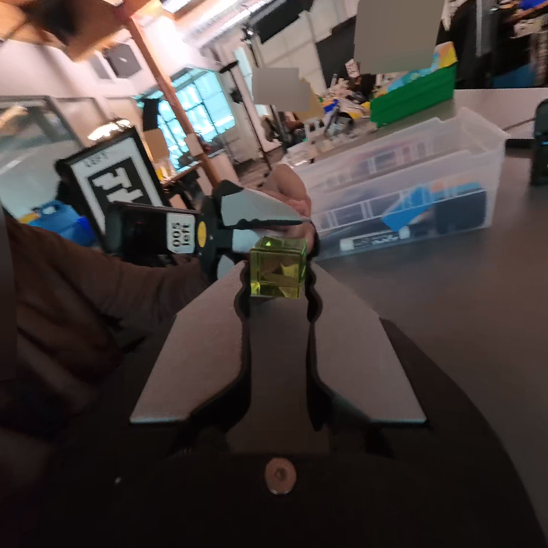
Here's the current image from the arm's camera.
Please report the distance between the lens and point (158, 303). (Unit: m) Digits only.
0.468
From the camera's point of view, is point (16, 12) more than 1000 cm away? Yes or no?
no
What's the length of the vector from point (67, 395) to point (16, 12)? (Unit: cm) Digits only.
596.9
